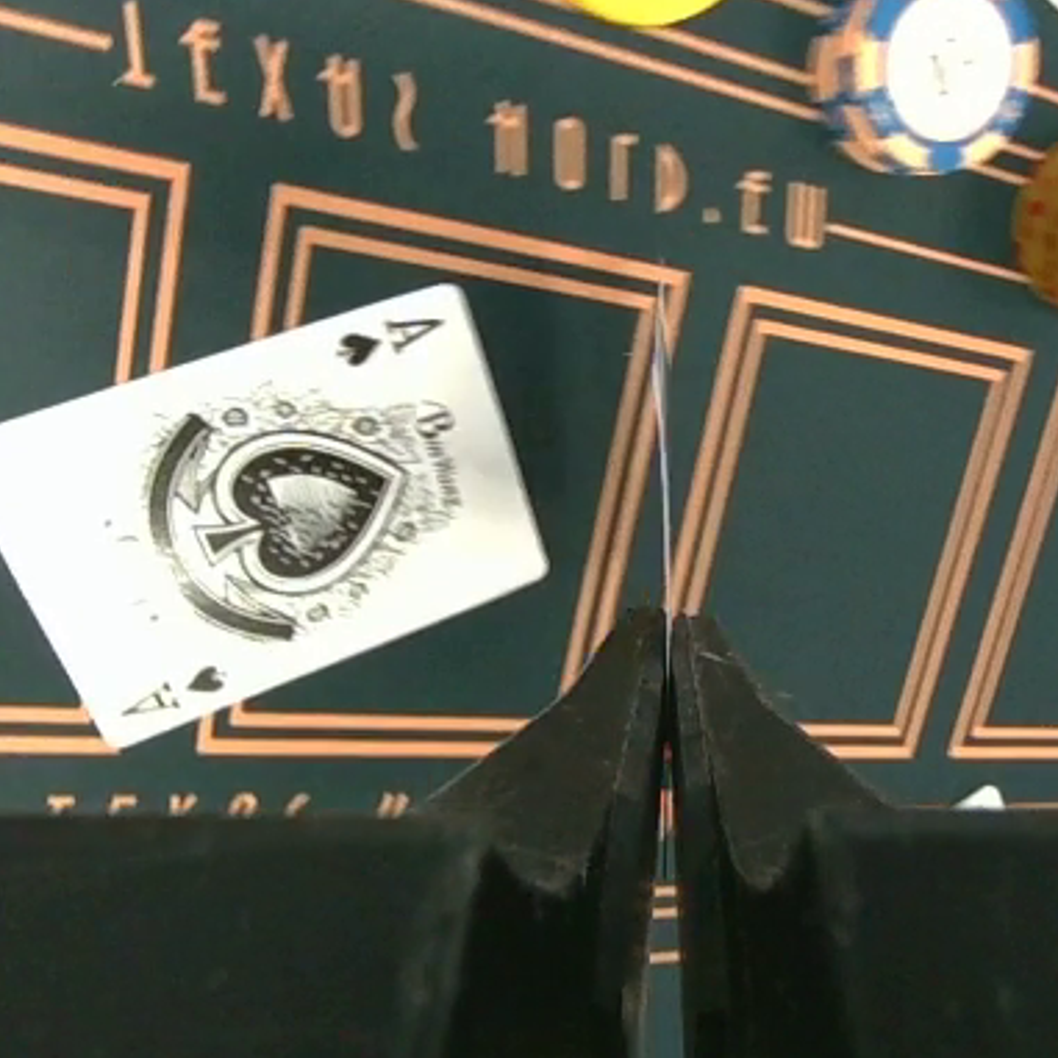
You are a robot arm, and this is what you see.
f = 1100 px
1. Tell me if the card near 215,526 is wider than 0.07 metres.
yes
